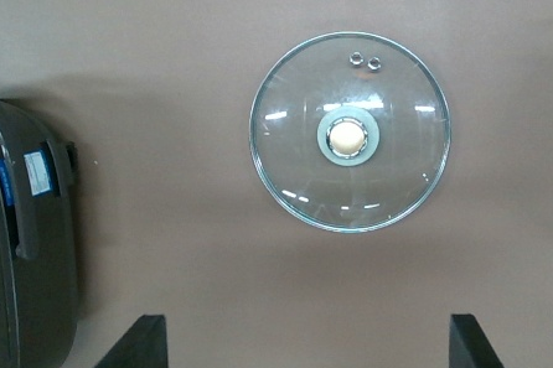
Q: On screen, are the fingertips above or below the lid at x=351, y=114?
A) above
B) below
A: B) below
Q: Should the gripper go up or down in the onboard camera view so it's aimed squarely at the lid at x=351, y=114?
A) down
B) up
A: B) up
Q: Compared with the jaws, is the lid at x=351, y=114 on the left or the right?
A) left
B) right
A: B) right
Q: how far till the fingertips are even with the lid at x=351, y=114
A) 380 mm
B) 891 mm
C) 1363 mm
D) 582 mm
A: A) 380 mm
